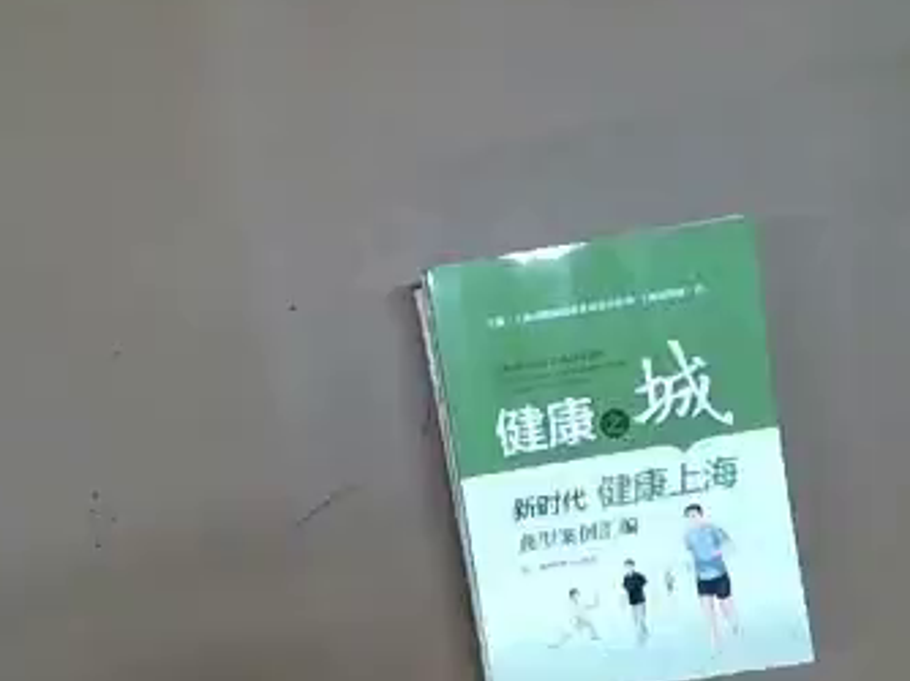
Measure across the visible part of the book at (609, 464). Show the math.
True span ≈ 17.6 cm
Endpoints: (454, 488), (780, 438)
Span in the image = √((780 − 454)² + (488 − 438)²) = 330 px
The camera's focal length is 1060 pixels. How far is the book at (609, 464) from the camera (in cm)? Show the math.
Depth = focal length × true span / span in the image = 1060 × 17.6 / 330 = 56.5 cm
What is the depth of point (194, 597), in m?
0.608
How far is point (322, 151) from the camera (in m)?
0.595
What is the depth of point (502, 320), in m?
0.555
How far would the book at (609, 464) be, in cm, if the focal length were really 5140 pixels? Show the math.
Depth = focal length × true span / span in the image = 5140 × 17.6 / 330 = 274.1 cm
